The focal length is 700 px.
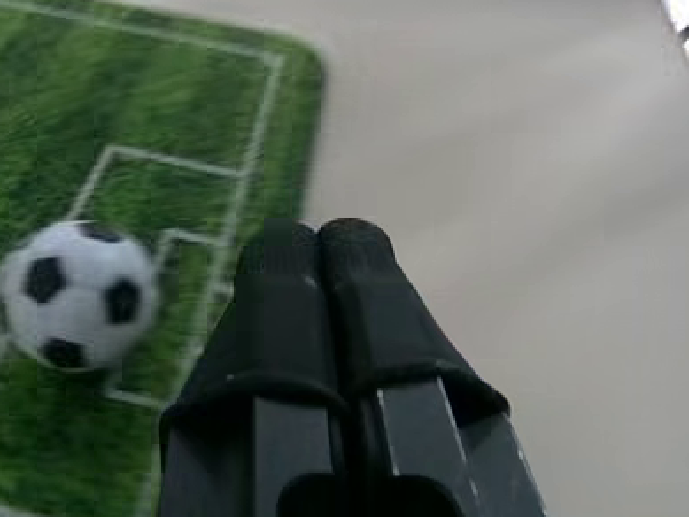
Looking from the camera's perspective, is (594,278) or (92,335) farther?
(594,278)

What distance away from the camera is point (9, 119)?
16.5cm

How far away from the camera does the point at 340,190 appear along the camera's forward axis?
167mm

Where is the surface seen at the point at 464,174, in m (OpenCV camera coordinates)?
(0.030, -0.022, 0.182)

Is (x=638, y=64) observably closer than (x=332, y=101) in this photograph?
No

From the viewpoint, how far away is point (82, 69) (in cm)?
18.3

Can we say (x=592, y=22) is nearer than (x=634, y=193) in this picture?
No

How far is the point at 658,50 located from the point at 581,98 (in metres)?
0.05

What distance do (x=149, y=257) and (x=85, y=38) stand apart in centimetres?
8.8

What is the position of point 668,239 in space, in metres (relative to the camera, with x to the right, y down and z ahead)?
(0.078, -0.005, 0.178)

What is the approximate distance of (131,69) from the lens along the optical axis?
0.19m

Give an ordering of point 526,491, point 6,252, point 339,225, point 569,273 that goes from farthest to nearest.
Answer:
point 569,273 > point 6,252 > point 339,225 > point 526,491

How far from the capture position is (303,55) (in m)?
0.21

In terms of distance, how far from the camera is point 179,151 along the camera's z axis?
6.62 inches

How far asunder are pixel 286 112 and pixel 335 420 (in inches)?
5.26

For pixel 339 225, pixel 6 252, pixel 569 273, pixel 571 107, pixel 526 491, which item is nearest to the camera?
pixel 526 491

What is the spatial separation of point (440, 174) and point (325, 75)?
1.90 inches

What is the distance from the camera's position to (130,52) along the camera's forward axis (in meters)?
0.19

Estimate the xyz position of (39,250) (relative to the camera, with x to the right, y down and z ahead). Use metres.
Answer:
(-0.051, -0.001, 0.112)

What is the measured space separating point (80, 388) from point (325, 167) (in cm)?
8.2

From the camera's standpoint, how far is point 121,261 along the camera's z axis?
115 mm

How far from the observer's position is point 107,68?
18.6 centimetres

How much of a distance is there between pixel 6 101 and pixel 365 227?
11.8 centimetres
